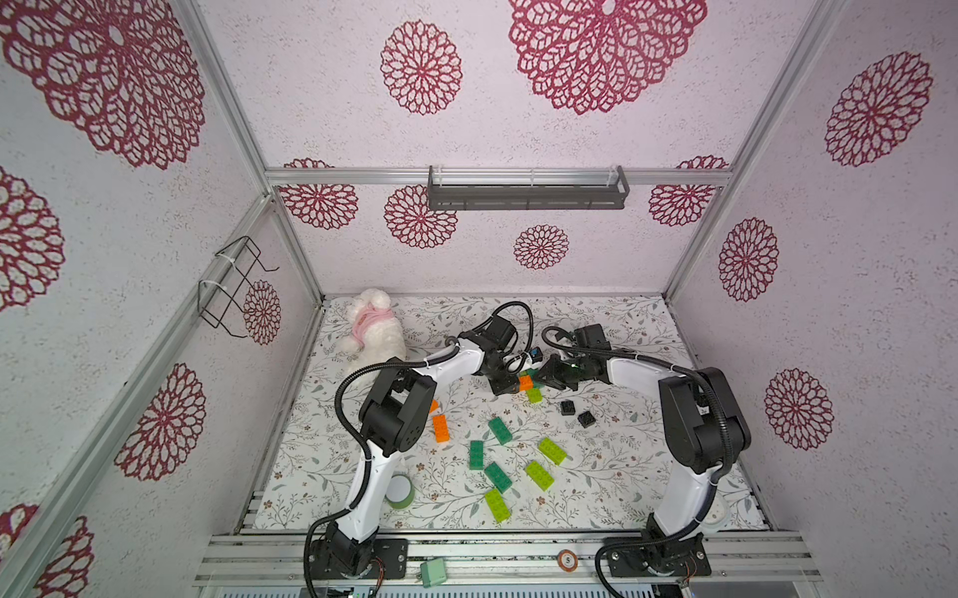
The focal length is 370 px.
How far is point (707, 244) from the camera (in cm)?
108.6
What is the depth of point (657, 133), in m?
0.88
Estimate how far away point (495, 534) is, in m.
0.80
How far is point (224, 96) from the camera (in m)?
0.79
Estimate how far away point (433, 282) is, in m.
1.24
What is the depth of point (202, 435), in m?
0.76
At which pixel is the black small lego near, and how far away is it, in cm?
(587, 419), 94.1 cm
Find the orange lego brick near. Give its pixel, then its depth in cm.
(442, 435), 91.6 cm
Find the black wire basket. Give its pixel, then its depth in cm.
(212, 300), 73.6 cm
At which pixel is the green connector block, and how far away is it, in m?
(434, 567), 0.732 m
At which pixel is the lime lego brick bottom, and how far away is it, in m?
(497, 506), 0.808 m
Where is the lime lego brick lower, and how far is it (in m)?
(541, 476), 0.849 m
